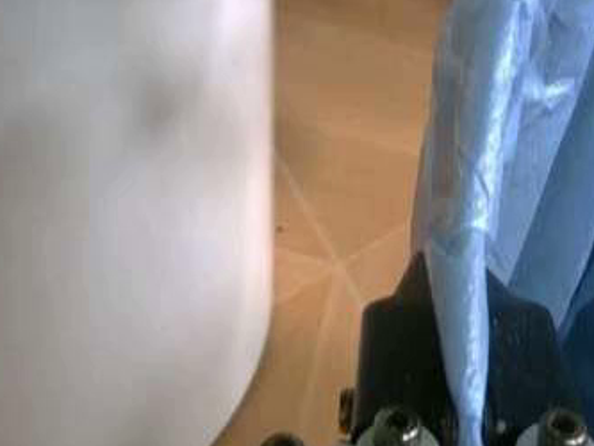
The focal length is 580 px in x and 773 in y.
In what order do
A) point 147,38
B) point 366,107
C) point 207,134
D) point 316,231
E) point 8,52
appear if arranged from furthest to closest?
point 366,107, point 316,231, point 207,134, point 147,38, point 8,52

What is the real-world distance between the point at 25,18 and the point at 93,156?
0.05 m

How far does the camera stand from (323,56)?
72.8cm

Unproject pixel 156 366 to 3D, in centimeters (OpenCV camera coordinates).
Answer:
(-8.1, 6.5, 36.1)

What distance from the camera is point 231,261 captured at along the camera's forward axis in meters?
0.38

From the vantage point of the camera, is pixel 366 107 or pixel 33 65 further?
pixel 366 107

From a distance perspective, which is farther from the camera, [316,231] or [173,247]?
[316,231]

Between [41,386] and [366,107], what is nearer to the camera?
[41,386]

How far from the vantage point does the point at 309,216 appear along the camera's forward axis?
600mm

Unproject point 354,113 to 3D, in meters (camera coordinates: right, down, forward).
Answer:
(0.069, -0.095, 0.679)

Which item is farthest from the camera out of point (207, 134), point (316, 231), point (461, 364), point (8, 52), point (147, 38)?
point (316, 231)

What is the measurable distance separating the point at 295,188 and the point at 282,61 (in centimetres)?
16.2

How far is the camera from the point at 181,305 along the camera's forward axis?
13.79 inches

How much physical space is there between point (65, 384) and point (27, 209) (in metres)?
0.10

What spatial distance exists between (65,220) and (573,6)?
21.8 centimetres

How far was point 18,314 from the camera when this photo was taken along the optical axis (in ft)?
0.94

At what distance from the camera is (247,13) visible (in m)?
0.32

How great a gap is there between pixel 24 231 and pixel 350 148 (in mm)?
428

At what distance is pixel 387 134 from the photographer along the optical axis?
2.174ft

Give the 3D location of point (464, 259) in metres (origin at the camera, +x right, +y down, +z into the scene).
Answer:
(0.030, 0.005, 0.100)

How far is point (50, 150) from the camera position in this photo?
25.0 centimetres

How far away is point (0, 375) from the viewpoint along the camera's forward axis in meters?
0.31

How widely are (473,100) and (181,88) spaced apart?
0.654ft
